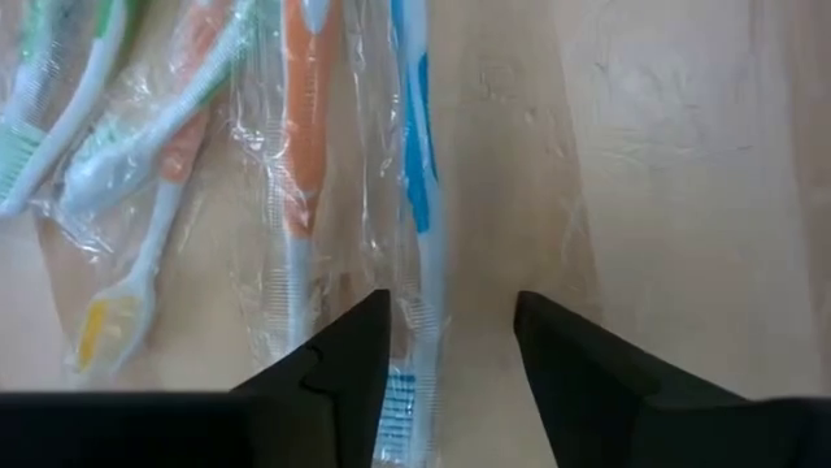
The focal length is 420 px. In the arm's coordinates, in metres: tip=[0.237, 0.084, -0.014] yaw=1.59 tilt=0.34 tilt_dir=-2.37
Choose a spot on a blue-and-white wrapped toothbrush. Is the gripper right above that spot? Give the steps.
Blue-and-white wrapped toothbrush: at (418, 207)
Spot straight below the gripper: (457, 305)
Error right in the picture: about -0.009 m
Error up in the picture: about 0.026 m
Picture right, in the arm's axes = (cos(yaw), sin(yaw)) = (cos(1.59), sin(1.59)) = (-0.019, 1.000)
Picture up, in the arm's axes = (-sin(yaw), cos(yaw)) = (-1.000, -0.019)
Move = error right * picture right + error up * picture up = -0.009 * (-0.019, 1.000) + 0.026 * (-1.000, -0.019) = (-0.026, -0.009) m
Goal = tip + move = (0.237, 0.084) + (-0.026, -0.009) = (0.211, 0.075) m
Distance to move = sqrt((-0.026)^2 + (-0.009)^2) = 0.028 m
Lined up (within 0.02 m)? 0.028 >= 0.02, so no
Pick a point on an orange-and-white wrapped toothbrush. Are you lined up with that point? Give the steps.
Orange-and-white wrapped toothbrush: at (301, 169)
Spot straight below the gripper: (457, 305)
Error right in the picture: about -0.039 m
Error up in the picture: about 0.036 m
Picture right, in the arm's axes = (cos(yaw), sin(yaw)) = (cos(1.59), sin(1.59)) = (-0.019, 1.000)
Picture up, in the arm's axes = (-sin(yaw), cos(yaw)) = (-1.000, -0.019)
Move = error right * picture right + error up * picture up = -0.039 * (-0.019, 1.000) + 0.036 * (-1.000, -0.019) = (-0.035, -0.040) m
Goal = tip + move = (0.237, 0.084) + (-0.035, -0.040) = (0.202, 0.044) m
Distance to move = sqrt((-0.035)^2 + (-0.040)^2) = 0.053 m
Lined up (within 0.02 m)? 0.053 >= 0.02, so no
